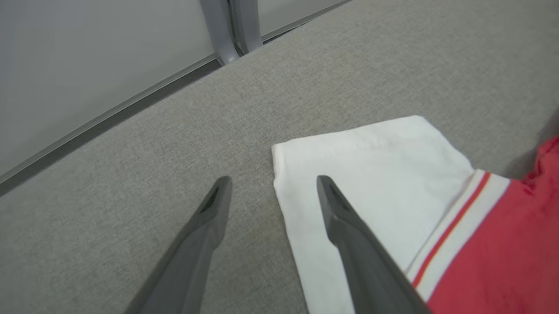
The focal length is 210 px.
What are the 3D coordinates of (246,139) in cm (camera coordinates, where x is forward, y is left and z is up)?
(14.5, 2.2, 1.9)

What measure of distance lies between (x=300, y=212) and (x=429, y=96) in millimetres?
137

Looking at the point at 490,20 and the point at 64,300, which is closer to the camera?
the point at 64,300

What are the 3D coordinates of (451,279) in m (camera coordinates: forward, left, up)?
(0.120, -0.102, -0.066)

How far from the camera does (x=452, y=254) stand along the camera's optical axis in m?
0.124

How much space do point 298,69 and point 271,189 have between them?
0.097 meters

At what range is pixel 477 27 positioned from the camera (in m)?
0.193

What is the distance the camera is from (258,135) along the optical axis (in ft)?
0.480

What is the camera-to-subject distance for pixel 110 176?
0.138m

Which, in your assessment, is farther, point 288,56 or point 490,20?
point 490,20

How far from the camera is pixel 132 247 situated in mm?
124

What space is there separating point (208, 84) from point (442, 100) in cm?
18.1

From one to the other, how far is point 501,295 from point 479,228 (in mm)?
40

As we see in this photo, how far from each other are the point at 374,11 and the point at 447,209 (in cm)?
18.4

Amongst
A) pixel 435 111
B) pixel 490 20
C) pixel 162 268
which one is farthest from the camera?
pixel 490 20

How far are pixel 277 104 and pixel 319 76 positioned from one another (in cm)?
4.1

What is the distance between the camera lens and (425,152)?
14.4cm

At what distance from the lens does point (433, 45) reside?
18.0 centimetres

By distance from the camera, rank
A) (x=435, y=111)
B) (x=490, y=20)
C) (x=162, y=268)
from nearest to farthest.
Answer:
1. (x=162, y=268)
2. (x=435, y=111)
3. (x=490, y=20)

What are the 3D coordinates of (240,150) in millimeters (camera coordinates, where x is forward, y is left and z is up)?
(143, 26, 11)

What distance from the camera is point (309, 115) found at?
0.152 m

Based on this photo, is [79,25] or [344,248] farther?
[79,25]

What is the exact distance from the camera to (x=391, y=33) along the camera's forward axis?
181 mm
